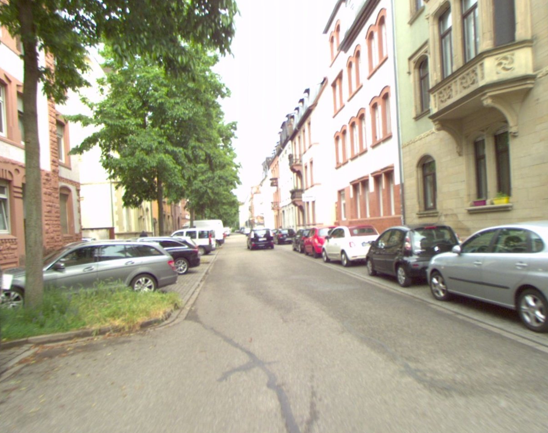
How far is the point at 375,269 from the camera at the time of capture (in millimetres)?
11623

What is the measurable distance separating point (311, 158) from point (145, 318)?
100ft

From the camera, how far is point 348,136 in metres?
25.0

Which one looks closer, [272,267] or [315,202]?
[272,267]

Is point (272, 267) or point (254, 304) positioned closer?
point (254, 304)

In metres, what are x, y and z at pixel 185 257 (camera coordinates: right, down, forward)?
(-3.32, 1.56, 15.38)

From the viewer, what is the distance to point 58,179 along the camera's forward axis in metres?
18.3

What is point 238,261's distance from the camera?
22.3 meters

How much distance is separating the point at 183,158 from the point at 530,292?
1638 cm

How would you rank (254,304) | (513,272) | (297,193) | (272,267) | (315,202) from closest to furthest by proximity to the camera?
1. (513,272)
2. (254,304)
3. (272,267)
4. (315,202)
5. (297,193)

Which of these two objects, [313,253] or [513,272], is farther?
[313,253]

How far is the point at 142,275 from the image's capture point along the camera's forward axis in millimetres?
9685

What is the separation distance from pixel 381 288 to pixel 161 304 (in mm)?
5433

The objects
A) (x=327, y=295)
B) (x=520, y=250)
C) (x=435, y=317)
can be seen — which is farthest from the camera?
(x=327, y=295)

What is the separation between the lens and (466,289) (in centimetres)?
683

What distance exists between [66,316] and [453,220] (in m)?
11.2

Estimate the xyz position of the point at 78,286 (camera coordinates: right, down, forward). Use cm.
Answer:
(-421, 151, 878)

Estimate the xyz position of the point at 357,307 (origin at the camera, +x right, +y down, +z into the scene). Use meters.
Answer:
(1.70, 1.87, 8.43)

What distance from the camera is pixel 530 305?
548 cm

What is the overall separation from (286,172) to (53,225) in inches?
1507

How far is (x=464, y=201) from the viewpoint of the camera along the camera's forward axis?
12.5 metres

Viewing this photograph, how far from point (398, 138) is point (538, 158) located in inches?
325

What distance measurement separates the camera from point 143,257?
36.7 feet
